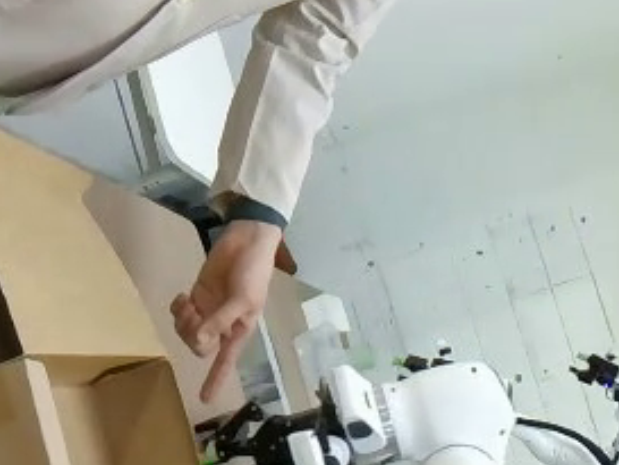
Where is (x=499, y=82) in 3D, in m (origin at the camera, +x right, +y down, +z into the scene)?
(0.805, -0.646, 3.404)

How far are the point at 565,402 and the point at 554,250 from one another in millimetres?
623

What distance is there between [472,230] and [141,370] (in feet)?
9.012

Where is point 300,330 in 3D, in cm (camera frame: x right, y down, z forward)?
(-2.5, 26.9, 226.2)

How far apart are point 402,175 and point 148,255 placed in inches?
99.05

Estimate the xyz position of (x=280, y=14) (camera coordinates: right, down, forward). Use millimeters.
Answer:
(-31, -231, 851)

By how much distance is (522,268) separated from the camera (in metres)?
3.290

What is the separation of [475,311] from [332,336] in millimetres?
1180

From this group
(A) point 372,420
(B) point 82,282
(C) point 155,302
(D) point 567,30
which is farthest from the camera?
(D) point 567,30

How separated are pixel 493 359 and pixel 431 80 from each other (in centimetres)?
115.4

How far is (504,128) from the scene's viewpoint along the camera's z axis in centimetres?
338.1

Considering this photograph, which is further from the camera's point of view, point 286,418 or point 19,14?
point 286,418

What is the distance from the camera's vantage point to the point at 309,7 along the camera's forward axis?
83.3 cm

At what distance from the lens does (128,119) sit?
1571mm

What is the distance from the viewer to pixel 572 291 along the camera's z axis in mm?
3241

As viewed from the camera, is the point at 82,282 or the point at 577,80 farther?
the point at 577,80

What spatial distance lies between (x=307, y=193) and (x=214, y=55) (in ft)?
5.887

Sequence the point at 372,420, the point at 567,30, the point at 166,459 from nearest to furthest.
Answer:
the point at 166,459, the point at 372,420, the point at 567,30

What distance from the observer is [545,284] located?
3265mm

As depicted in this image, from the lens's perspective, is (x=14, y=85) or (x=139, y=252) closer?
(x=14, y=85)

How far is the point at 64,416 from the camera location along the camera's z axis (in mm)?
673

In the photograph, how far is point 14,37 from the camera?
26.26 inches

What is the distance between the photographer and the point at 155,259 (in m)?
1.012
